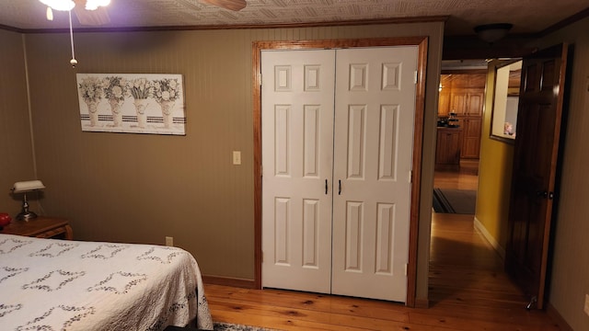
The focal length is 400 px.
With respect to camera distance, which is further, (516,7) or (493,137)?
(493,137)

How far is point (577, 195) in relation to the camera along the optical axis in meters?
2.67

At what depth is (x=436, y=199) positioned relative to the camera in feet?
22.5

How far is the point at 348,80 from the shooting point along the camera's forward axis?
2990mm

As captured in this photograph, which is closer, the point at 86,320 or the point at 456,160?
the point at 86,320

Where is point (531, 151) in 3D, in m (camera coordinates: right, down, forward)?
(1.96, -0.12, 3.27)

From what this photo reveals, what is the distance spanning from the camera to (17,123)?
3424mm

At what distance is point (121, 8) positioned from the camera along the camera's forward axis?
8.52 feet

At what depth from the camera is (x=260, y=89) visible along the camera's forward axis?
3127 millimetres

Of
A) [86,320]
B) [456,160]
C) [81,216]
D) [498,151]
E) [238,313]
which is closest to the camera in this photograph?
[86,320]

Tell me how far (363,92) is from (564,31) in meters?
1.57

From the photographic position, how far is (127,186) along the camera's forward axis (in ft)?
11.5

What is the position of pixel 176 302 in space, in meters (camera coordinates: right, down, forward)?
(-0.66, 0.77, 2.21)

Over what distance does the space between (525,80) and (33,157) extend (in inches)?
175

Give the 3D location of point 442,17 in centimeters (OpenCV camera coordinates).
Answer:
(103, -103, 274)

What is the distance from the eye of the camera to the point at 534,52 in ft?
10.5

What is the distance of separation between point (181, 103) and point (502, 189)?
134 inches

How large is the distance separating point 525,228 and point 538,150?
68 cm

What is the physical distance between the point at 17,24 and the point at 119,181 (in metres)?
1.48

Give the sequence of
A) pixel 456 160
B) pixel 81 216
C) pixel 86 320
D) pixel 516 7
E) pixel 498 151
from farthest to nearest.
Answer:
pixel 456 160 → pixel 498 151 → pixel 81 216 → pixel 516 7 → pixel 86 320

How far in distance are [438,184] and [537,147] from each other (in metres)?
5.08

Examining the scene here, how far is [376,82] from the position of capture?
9.68 ft

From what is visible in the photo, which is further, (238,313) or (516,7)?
(238,313)
